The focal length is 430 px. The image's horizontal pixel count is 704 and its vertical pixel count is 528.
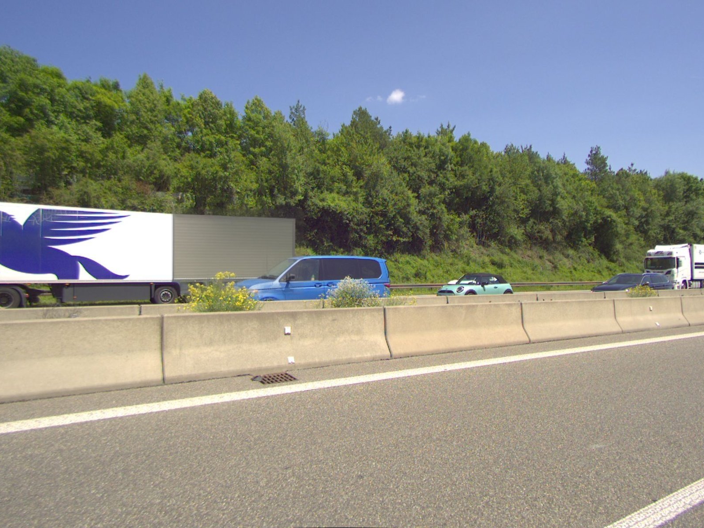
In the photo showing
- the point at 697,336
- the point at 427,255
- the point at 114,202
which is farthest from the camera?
the point at 427,255

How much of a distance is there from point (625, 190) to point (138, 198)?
228 ft

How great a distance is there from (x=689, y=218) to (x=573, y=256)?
102ft

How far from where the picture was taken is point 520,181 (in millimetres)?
55824

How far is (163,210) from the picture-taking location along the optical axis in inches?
1251

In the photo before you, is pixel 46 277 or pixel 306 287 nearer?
pixel 306 287

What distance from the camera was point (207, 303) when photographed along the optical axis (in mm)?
6895

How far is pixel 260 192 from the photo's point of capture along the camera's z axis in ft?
135

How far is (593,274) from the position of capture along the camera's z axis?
5112 cm

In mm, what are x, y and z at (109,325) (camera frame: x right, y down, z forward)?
(-2960, 725, 5244)

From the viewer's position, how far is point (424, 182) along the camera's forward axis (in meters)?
44.3

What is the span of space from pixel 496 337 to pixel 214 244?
1510 cm

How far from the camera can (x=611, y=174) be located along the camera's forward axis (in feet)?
232

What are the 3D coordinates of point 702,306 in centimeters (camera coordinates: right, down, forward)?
(1091, 129, 1365)

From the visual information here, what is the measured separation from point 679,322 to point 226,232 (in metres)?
17.5

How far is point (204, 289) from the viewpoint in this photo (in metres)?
7.03

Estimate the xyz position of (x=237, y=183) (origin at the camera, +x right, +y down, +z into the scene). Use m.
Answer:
(-9.94, -6.68, 37.45)

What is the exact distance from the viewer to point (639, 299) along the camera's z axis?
11.7 m

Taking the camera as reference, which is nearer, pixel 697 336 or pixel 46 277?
pixel 697 336

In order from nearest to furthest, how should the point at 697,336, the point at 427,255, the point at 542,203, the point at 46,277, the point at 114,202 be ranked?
the point at 697,336
the point at 46,277
the point at 114,202
the point at 427,255
the point at 542,203

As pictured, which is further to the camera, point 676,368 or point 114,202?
point 114,202

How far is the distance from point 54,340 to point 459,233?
4950 centimetres

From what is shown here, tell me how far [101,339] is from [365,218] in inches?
1444
